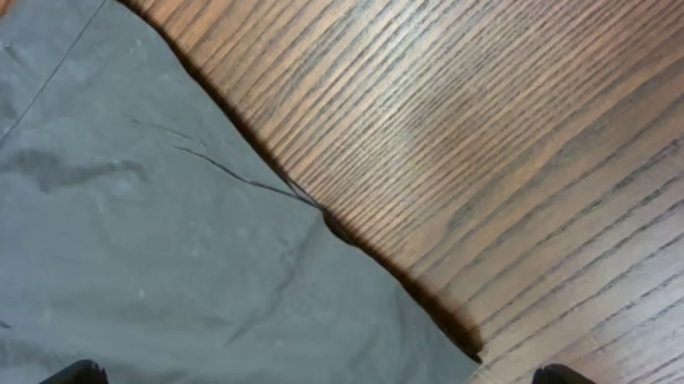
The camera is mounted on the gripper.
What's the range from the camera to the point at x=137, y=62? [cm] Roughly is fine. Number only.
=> 25
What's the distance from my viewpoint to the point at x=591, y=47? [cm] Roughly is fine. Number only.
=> 20
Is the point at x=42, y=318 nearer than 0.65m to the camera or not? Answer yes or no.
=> Yes
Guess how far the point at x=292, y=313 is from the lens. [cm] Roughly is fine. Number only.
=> 27
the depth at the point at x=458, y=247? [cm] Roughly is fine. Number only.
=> 23
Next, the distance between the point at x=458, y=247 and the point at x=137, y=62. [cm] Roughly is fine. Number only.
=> 18
